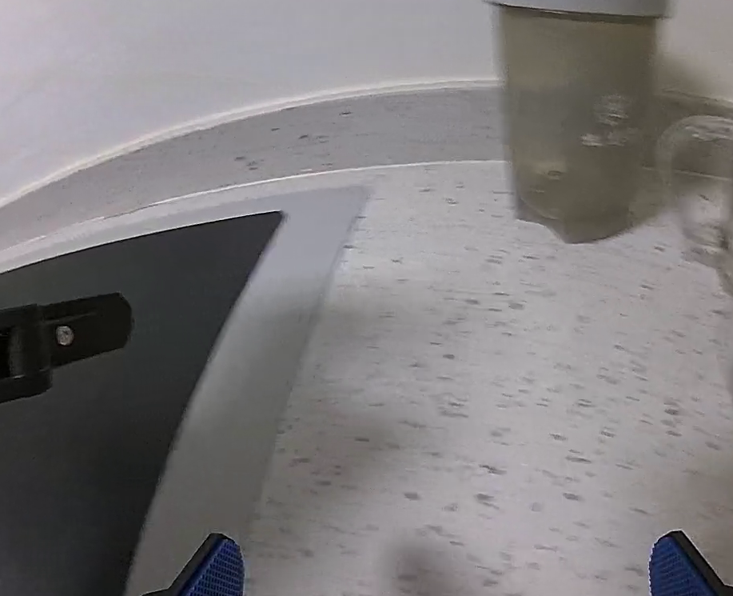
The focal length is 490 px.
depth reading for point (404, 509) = 17.2 cm
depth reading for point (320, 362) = 23.7 cm
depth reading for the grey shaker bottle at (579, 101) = 19.9 cm
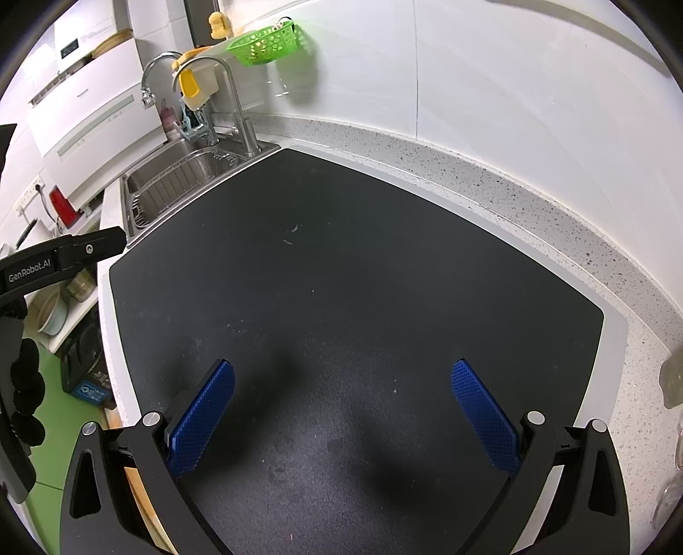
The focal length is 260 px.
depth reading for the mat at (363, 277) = 27.6 cm
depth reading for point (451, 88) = 24.5 cm
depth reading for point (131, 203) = 54.2 cm
